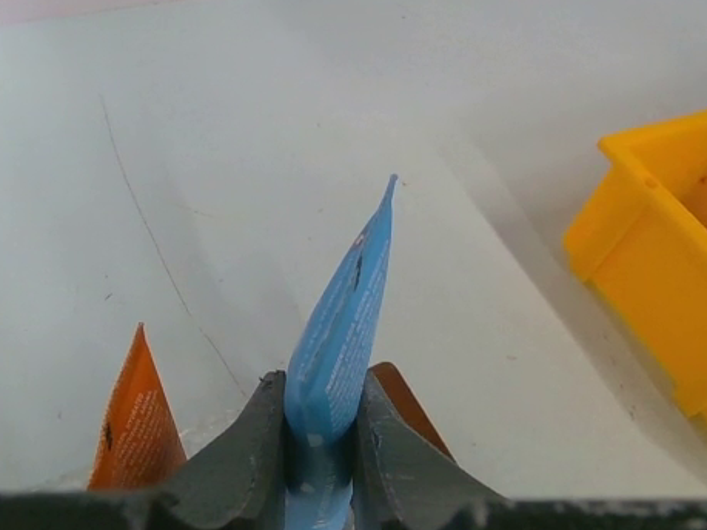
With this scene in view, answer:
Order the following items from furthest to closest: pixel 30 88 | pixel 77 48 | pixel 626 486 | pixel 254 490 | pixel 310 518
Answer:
pixel 77 48 → pixel 30 88 → pixel 626 486 → pixel 310 518 → pixel 254 490

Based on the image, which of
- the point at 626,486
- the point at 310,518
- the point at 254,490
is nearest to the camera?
the point at 254,490

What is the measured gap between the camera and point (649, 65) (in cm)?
50.3

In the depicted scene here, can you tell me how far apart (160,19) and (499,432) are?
1.233 ft

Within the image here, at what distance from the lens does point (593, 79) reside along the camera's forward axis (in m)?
0.48

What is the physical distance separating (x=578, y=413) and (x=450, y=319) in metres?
0.08

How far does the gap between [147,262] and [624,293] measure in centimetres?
25.8

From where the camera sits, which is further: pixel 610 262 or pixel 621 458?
pixel 610 262

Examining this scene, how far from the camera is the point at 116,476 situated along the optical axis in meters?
0.10

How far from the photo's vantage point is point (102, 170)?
0.35m

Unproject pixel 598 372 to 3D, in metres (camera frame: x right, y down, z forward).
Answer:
(0.128, 0.057, 0.317)

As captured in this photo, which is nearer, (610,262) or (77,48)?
(610,262)

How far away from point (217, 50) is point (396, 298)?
237 millimetres

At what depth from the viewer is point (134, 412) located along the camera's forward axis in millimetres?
110

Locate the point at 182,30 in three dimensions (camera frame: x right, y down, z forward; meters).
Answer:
(-0.126, -0.172, 0.447)

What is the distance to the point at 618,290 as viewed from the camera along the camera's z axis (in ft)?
1.09

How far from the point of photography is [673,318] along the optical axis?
303 mm

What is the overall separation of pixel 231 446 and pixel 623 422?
10.24 inches

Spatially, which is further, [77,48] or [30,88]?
[77,48]

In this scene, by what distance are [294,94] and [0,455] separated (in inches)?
11.23

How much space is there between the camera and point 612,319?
13.35 inches

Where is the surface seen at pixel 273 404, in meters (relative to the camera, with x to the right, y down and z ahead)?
(-0.017, 0.029, 0.122)

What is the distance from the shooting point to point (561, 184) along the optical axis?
1.318 ft
